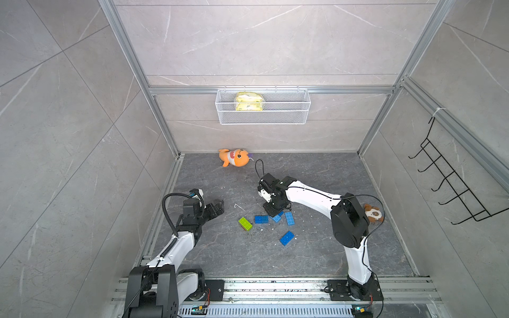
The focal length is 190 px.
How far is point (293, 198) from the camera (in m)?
0.654
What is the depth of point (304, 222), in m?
0.937
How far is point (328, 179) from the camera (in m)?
1.099
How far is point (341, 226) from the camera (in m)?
0.513
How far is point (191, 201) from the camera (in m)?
0.695
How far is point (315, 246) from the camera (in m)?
0.863
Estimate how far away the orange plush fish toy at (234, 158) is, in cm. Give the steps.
Opposite edges: (220, 158), (249, 158)
Physical size ≈ 17.9 cm
Apparent size = 249 - 220 = 29 px
Depth = focal length * physical size / apparent size = 190 * 17.9 / 29 = 117.3 cm
